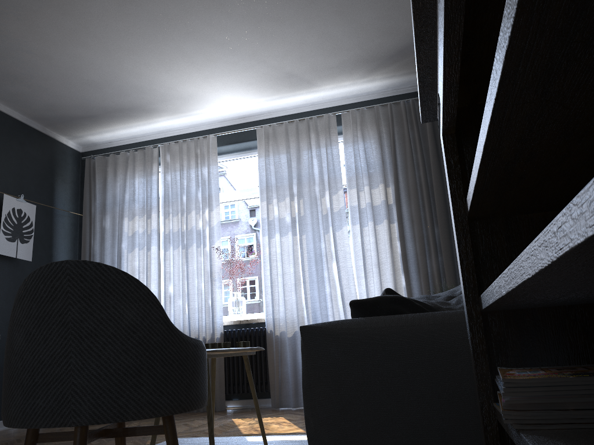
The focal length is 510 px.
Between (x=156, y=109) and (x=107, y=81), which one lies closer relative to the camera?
(x=107, y=81)

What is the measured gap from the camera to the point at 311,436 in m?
1.48

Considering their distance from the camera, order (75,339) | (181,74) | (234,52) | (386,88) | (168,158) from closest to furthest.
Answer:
(75,339), (234,52), (181,74), (386,88), (168,158)

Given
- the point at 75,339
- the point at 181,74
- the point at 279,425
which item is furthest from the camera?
the point at 181,74

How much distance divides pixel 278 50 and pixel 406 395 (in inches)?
143

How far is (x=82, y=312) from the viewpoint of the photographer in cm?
145

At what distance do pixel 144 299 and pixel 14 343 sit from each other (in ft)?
1.30

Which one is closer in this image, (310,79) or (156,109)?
(310,79)

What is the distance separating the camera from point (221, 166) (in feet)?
19.0

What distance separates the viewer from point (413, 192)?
15.5 feet

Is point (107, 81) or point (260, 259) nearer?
point (107, 81)

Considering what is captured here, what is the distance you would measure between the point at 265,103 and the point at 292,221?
1293mm

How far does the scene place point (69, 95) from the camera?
487 cm

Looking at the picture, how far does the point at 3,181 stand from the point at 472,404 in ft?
16.1

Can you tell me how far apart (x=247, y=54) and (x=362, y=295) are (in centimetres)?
235

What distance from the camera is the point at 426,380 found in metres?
1.34

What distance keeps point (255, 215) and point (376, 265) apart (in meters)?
1.52

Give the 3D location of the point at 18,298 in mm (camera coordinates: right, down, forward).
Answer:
(-814, 199, 1503)

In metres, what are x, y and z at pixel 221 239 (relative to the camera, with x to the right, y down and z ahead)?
(-0.82, 0.09, 5.60)

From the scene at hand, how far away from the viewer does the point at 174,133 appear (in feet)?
18.9

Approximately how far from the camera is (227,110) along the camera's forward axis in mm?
5394

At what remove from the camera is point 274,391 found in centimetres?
473

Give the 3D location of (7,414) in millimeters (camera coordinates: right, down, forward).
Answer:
(-840, 533, 1494)
